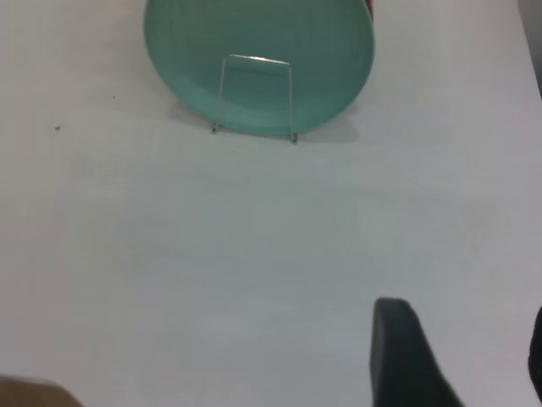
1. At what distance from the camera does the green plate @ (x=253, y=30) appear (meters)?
The green plate @ (x=253, y=30) sits about 0.51 m away.
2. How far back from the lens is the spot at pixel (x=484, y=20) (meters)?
Depth: 0.65 m.
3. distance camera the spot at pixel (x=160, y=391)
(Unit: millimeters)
It's 402 mm away.
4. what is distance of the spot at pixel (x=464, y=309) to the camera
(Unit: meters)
0.45 m, roughly.
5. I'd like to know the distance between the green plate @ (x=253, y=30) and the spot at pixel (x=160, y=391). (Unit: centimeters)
The distance is about 34 cm.
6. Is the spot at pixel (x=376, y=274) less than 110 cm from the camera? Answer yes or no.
yes
